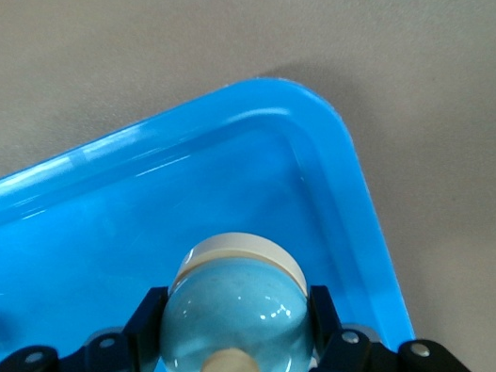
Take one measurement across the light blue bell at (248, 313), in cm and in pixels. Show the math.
Physical span ≈ 5.3 cm
Edge pixels: (163, 313), (309, 313)
Span in the image = 309 − 163 = 146 px
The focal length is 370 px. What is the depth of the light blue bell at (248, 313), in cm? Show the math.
Distance = focal length × physical span ÷ span in the image = 370 × 5.3 ÷ 146 = 13.4 cm
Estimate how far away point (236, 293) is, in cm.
12.6
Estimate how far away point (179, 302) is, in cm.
12.8
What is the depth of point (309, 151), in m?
0.177
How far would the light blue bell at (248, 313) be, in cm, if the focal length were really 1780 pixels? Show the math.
Distance = focal length × physical span ÷ span in the image = 1780 × 5.3 ÷ 146 = 64.6 cm
